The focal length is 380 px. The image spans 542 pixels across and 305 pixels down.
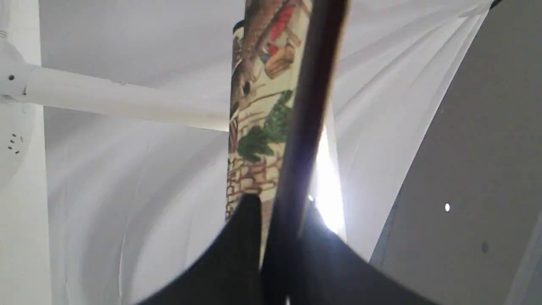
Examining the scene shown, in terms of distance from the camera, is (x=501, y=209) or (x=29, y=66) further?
(x=501, y=209)

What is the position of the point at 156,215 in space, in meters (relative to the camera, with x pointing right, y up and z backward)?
(-0.409, -0.318, -1.423)

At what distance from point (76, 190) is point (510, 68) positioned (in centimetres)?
214.1

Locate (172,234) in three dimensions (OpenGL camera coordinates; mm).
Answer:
(-359, -394, -1454)

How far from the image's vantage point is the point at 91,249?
4.757 feet

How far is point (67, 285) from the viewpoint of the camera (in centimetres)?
148.9

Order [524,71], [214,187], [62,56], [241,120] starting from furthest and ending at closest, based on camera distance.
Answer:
[524,71] → [214,187] → [62,56] → [241,120]

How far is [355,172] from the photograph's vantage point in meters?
1.539

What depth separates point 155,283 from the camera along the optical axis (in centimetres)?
151.7

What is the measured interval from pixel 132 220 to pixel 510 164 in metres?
2.222

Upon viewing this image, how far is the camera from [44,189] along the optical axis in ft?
1.661

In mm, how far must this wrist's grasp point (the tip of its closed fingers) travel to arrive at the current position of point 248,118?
39

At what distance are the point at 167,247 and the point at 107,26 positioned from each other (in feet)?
2.732

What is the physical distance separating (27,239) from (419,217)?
246.1 cm

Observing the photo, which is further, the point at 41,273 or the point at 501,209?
the point at 501,209

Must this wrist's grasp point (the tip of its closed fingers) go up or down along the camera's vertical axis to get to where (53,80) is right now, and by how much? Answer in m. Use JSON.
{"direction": "up", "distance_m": 0.073}

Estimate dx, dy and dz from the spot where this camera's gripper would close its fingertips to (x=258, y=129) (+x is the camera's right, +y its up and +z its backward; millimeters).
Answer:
(-5, 30, -14)

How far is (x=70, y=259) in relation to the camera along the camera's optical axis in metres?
1.455

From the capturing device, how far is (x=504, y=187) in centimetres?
246.5

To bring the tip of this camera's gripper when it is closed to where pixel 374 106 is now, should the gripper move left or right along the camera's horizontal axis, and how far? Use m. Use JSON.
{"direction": "right", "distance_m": 0.401}

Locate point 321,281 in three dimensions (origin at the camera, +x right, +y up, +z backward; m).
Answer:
(0.010, -0.027, -0.069)

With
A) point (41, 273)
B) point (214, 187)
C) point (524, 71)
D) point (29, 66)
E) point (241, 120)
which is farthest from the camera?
point (524, 71)

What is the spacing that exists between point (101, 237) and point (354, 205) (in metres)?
1.002

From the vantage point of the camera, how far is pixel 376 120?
145.4 cm

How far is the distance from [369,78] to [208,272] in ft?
4.461

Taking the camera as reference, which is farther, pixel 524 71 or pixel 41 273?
pixel 524 71

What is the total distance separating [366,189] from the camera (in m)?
1.593
